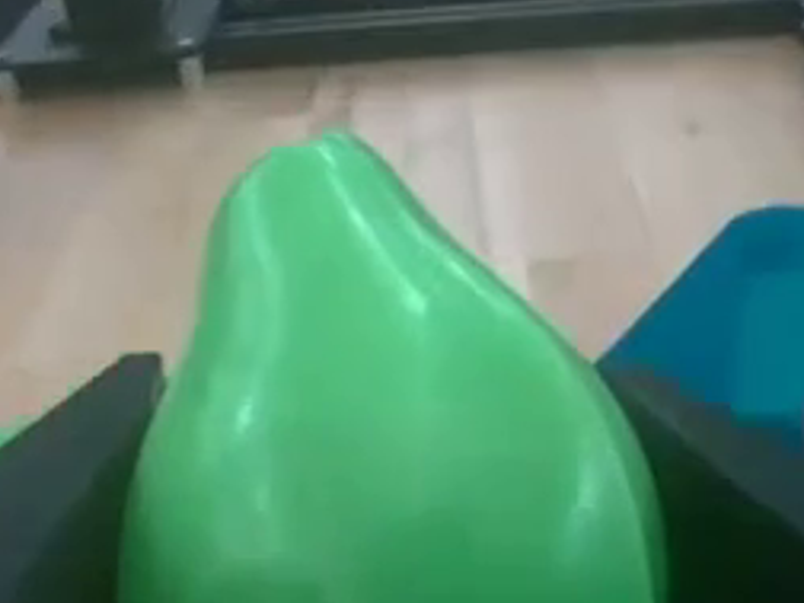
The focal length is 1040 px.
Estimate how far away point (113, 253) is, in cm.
44.7
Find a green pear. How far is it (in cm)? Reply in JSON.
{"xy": [394, 575], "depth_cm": 7.0}
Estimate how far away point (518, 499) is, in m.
0.07
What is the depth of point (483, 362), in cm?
7.9
